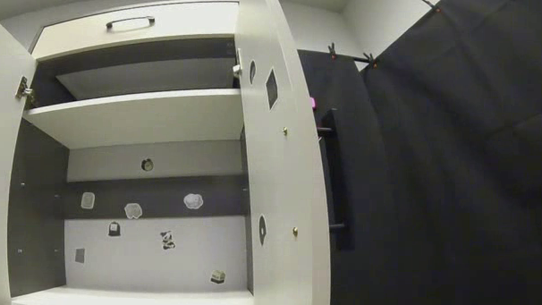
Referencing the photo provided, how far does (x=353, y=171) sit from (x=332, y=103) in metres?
0.325

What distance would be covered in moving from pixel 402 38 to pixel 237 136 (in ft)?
2.892

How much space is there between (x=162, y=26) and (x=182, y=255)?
653 millimetres

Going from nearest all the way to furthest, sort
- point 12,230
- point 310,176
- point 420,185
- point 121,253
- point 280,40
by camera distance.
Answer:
1. point 310,176
2. point 280,40
3. point 12,230
4. point 121,253
5. point 420,185

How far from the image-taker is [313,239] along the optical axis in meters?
0.200

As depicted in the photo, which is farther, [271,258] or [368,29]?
[368,29]

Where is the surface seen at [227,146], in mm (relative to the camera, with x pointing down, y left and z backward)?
(-21, 122, -809)

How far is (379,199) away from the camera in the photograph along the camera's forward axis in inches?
38.36

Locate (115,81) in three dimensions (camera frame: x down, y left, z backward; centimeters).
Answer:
(-23.8, 40.5, -67.9)

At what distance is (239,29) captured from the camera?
0.525 meters

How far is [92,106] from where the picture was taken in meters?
0.498

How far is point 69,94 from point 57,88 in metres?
0.081

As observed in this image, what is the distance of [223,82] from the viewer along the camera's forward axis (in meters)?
0.783

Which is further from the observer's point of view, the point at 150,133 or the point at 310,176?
the point at 150,133

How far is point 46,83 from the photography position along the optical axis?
537mm

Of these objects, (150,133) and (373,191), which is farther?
(373,191)

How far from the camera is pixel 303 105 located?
0.818ft

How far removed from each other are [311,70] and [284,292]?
3.707 ft

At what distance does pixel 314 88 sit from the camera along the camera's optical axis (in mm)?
1166

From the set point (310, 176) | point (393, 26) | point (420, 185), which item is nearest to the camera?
point (310, 176)

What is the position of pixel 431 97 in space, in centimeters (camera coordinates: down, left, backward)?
(-24.4, -59.3, -90.4)

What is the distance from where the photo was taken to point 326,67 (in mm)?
1228

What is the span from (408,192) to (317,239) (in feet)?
2.921
